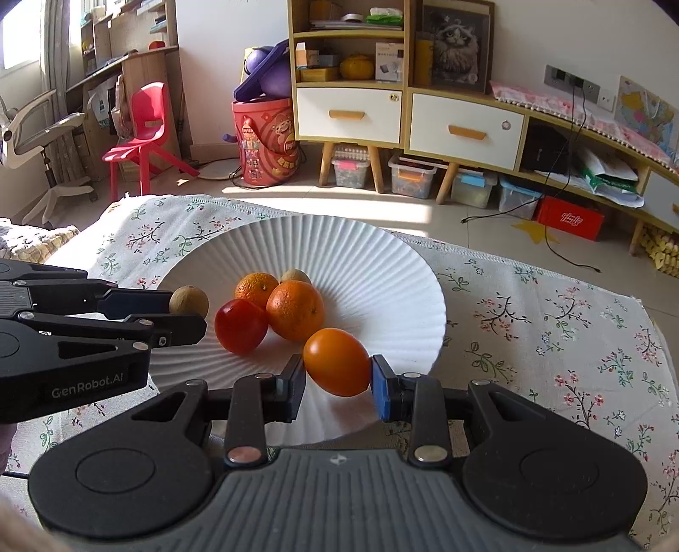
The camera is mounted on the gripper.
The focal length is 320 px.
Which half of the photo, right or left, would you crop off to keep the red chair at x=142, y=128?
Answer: Right
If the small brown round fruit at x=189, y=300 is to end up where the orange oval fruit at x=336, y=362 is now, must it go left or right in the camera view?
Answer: Right
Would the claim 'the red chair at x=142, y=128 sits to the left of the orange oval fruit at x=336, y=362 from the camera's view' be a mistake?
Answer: No
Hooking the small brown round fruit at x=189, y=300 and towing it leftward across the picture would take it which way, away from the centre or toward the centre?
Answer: Away from the centre
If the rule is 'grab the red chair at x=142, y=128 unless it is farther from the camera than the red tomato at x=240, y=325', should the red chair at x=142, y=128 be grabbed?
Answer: No
